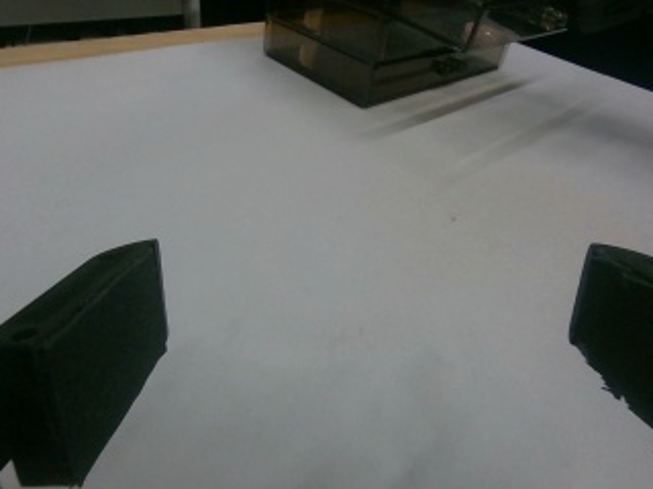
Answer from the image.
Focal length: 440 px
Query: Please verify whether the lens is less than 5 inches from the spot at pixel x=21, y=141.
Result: no
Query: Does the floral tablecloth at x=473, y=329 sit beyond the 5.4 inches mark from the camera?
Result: No floral tablecloth in view, so I can't say.
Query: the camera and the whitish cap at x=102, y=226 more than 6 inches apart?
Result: The camera can't see the whitish cap from here.
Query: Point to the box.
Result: x=382, y=51
